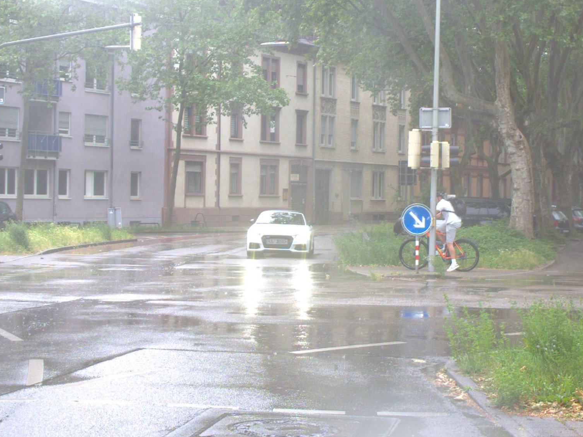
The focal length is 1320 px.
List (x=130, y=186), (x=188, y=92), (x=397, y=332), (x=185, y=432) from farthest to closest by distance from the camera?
(x=130, y=186), (x=188, y=92), (x=397, y=332), (x=185, y=432)

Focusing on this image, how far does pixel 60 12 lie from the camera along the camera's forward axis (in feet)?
164

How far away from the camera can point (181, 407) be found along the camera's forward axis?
9273mm

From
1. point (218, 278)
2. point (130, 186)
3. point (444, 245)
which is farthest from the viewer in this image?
point (130, 186)

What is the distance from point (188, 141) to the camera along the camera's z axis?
67085mm

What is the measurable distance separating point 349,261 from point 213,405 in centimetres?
2440

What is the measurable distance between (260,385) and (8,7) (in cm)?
4514

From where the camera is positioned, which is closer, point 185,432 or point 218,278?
point 185,432

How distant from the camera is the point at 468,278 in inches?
1080

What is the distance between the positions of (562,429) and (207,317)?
725 cm

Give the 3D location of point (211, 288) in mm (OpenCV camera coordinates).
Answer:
(-1299, 1115, 21339)

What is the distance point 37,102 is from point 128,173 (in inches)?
304

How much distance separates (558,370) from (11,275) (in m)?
21.2

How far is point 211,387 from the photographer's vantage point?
10.3m

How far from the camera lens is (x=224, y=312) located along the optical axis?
1627 centimetres

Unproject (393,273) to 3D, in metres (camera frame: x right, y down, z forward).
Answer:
(2.14, 1.15, 27.85)

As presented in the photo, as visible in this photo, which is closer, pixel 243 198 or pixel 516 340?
pixel 516 340

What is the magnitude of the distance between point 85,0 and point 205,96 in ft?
32.2

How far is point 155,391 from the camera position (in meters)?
9.92

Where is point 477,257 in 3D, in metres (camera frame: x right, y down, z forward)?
(4.27, 0.89, 30.49)

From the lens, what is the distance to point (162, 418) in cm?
876

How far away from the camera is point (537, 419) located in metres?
9.17

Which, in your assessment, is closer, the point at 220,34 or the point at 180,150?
the point at 220,34
